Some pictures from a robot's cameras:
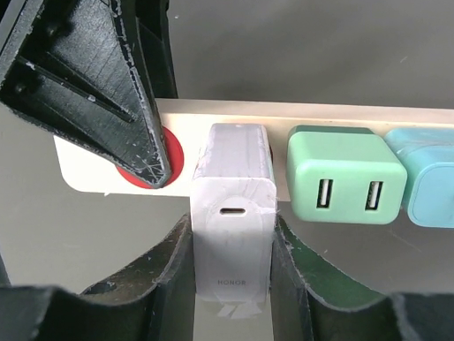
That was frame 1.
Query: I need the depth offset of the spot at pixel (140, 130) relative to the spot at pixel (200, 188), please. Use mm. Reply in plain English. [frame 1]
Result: Relative to the camera, the spot at pixel (140, 130) is deeper than the spot at pixel (200, 188) by 39 millimeters.
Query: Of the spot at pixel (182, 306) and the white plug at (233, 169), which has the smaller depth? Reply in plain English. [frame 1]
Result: From the camera's viewpoint, the closer of the spot at pixel (182, 306) and the white plug at (233, 169) is the spot at pixel (182, 306).
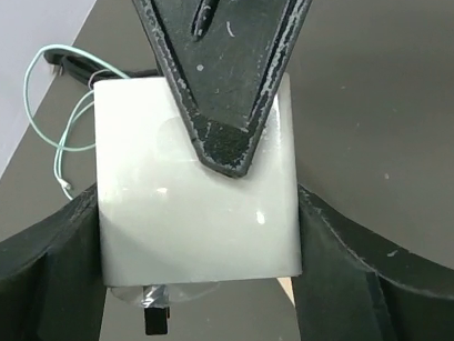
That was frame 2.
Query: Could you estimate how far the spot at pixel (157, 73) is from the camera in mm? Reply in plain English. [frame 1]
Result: The image puts the spot at pixel (157, 73) at a depth of 186 millimeters.
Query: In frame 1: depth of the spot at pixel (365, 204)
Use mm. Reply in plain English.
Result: The spot at pixel (365, 204) appears at a camera distance of 129 millimeters.
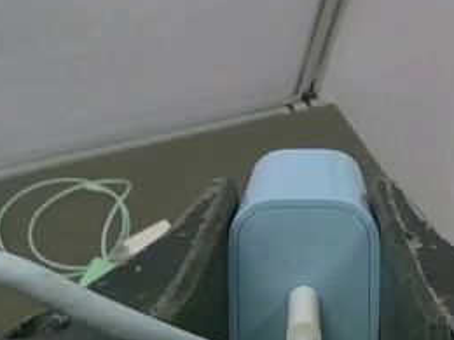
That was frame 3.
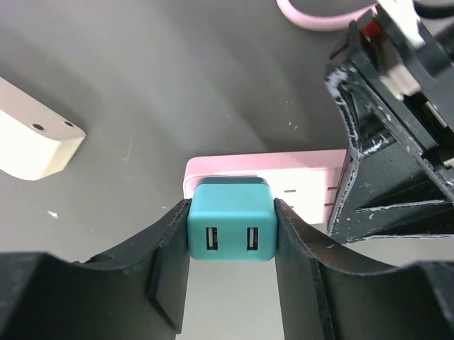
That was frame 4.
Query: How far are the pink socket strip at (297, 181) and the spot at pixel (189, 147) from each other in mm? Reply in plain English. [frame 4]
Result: A straight line from the pink socket strip at (297, 181) to the spot at pixel (189, 147) would be 78 millimeters long.
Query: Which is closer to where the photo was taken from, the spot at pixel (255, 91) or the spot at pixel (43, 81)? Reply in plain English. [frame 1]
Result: Of the spot at pixel (255, 91) and the spot at pixel (43, 81), the shallower in depth is the spot at pixel (43, 81).
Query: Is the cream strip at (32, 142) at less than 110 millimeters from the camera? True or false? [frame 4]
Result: false
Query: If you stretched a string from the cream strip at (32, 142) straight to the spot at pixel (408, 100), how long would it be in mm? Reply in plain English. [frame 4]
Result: From the cream strip at (32, 142) to the spot at pixel (408, 100) it is 175 millimeters.
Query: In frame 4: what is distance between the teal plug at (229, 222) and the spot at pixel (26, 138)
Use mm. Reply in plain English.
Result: The segment joining the teal plug at (229, 222) and the spot at pixel (26, 138) has a length of 115 millimeters.
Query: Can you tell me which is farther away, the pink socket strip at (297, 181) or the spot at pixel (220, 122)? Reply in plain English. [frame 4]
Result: Of the pink socket strip at (297, 181) and the spot at pixel (220, 122), the camera is farther from the spot at pixel (220, 122).
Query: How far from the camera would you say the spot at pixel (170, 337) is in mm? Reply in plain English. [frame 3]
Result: The spot at pixel (170, 337) lies at roughly 74 millimeters from the camera.
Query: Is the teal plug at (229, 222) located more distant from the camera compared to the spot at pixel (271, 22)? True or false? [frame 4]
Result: false
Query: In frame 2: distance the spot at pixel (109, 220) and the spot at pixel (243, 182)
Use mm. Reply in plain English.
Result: The distance separating the spot at pixel (109, 220) and the spot at pixel (243, 182) is roughly 37 millimeters.
